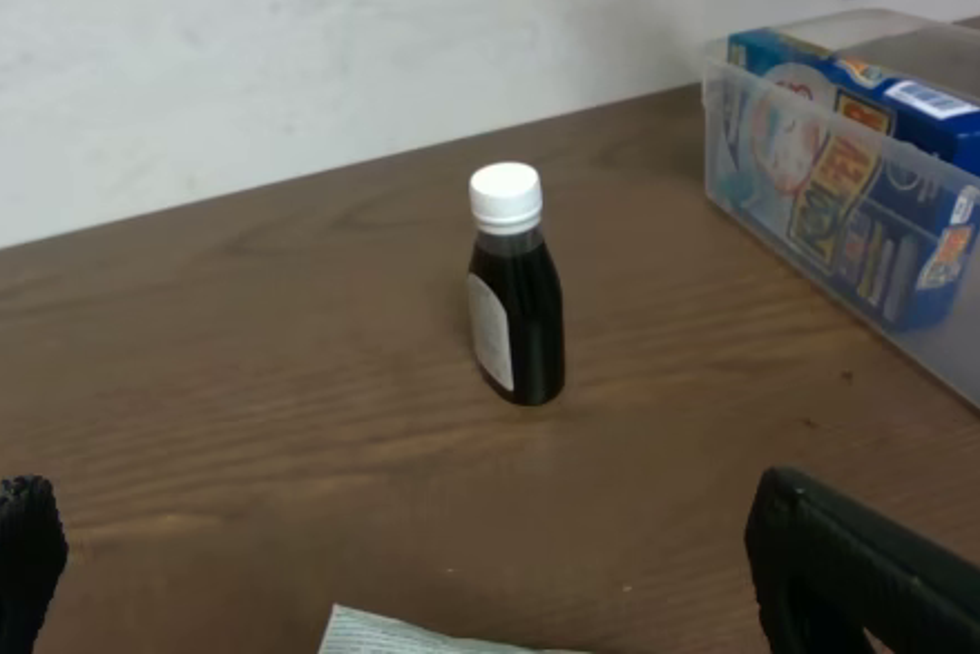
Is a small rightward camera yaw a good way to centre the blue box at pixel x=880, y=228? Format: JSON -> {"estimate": "yes"}
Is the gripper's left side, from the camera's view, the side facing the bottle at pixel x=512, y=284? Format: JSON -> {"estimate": "no"}
